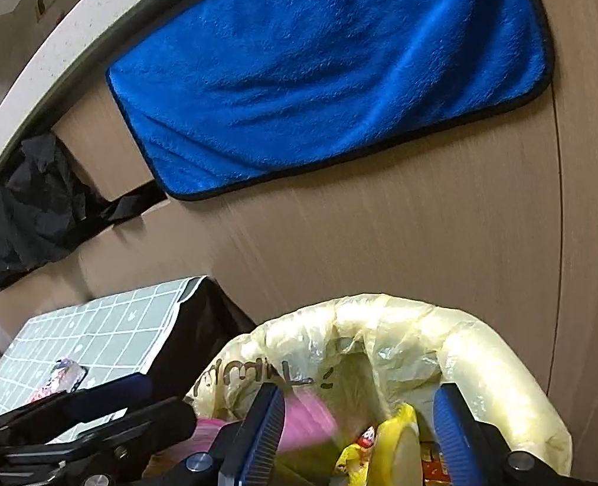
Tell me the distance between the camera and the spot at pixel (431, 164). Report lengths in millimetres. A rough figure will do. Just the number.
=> 269
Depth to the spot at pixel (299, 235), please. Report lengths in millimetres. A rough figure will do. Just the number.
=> 344
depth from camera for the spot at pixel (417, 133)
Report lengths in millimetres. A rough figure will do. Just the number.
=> 254
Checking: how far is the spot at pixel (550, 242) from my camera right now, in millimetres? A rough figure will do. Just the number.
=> 266
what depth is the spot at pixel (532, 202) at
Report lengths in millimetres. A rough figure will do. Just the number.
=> 255
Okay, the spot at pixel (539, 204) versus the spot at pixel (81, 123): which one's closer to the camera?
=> spot at pixel (539, 204)
